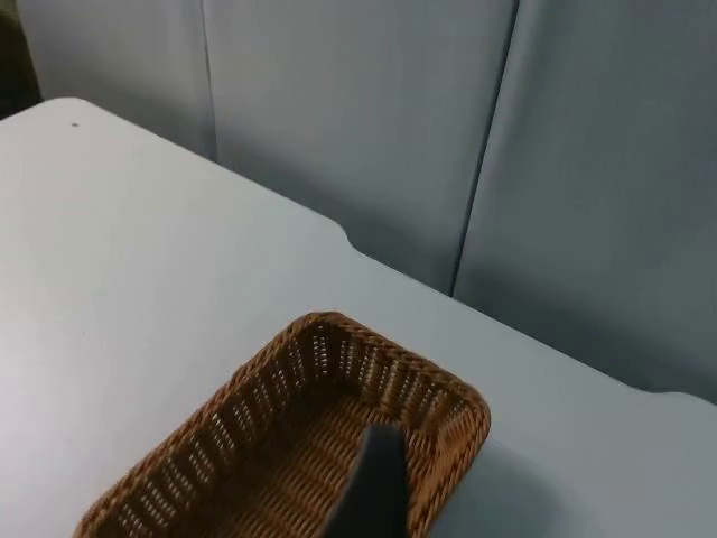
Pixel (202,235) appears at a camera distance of 0.810 meters.
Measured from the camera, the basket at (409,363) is 0.598 meters away.
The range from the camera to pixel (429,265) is 0.843 meters.
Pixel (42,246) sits 0.769 meters from the camera.
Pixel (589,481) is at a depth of 0.610 meters.
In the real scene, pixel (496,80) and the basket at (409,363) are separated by 0.286 meters, point to point.
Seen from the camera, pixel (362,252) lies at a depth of 0.904 meters.
